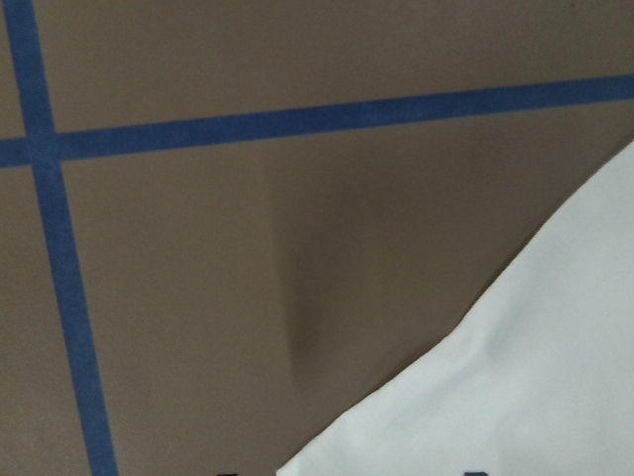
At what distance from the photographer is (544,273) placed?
18.7cm

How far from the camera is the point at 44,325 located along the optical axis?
0.17m

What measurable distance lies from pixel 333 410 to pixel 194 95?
0.13m

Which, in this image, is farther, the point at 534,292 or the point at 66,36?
the point at 534,292

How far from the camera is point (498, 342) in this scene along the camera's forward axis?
7.38 inches

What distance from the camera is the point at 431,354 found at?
0.604 ft

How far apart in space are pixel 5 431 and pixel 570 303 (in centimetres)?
22.6

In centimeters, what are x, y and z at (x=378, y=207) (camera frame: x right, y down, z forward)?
(2.4, -1.3, 17.7)

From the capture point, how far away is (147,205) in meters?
0.17

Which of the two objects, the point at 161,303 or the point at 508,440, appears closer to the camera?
the point at 161,303

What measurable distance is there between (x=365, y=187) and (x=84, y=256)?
0.347 ft

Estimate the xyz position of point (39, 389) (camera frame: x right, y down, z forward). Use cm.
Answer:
(-10.3, 5.5, 17.0)

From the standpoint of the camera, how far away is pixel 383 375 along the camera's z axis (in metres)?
0.19

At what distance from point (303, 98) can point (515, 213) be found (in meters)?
0.10

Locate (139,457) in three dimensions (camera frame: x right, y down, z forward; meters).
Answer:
(-0.069, 0.084, 0.177)

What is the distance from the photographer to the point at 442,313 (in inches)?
7.31

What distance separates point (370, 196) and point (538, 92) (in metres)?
0.08

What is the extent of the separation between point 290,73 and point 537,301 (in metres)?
0.13

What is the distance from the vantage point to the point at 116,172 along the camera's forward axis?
16.5 cm

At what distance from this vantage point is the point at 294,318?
0.18m

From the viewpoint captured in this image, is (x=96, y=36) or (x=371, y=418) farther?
(x=371, y=418)
